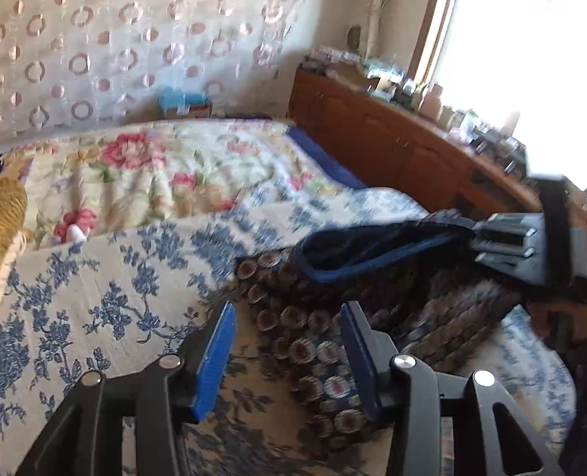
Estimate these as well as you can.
spatial distance the bed located at (79,308) to point (523,174) = 62.0 inches.
farther of point (351,2) and the bed located at (79,308) = Point (351,2).
point (352,85) observed depth = 60.3 inches.
depth excess of point (109,219) over point (208,432) = 17.9 inches.
depth separation point (104,162) to point (523,174) = 8.4 inches.
spatial distance point (146,273) to point (104,162) = 32.1 inches.
viewer distance to point (146,273) = 8.6 inches.
